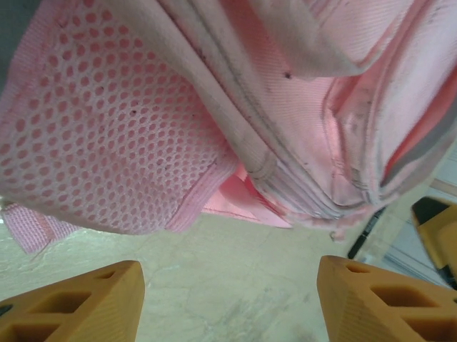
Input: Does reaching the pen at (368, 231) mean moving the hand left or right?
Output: Right.
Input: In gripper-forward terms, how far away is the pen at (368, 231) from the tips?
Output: 0.292 m.
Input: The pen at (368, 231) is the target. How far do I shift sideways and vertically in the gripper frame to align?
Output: 0.230 m right / 0.218 m down.
